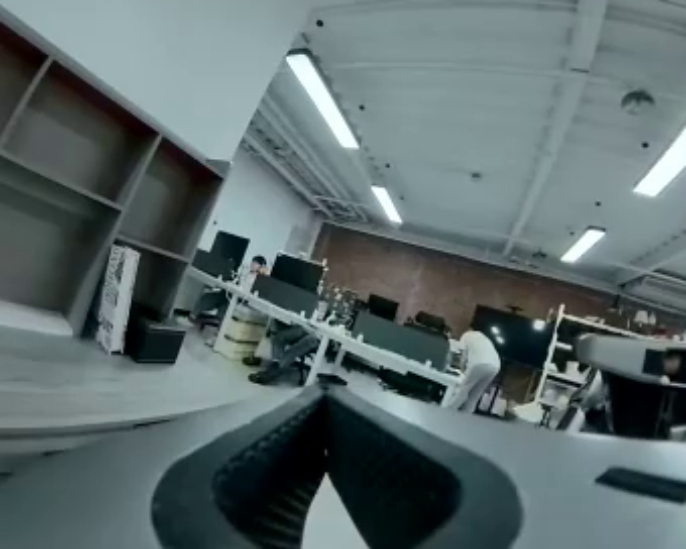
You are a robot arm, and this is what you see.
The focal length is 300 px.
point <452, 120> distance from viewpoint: 253 cm
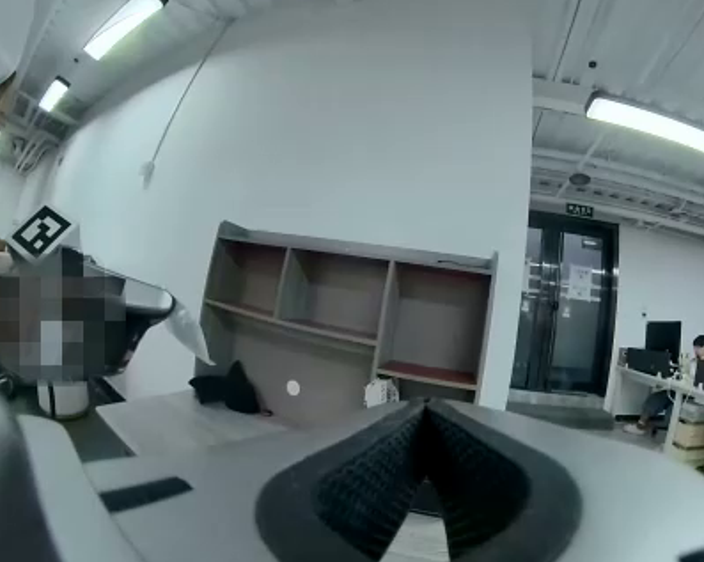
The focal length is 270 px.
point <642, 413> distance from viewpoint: 176 cm
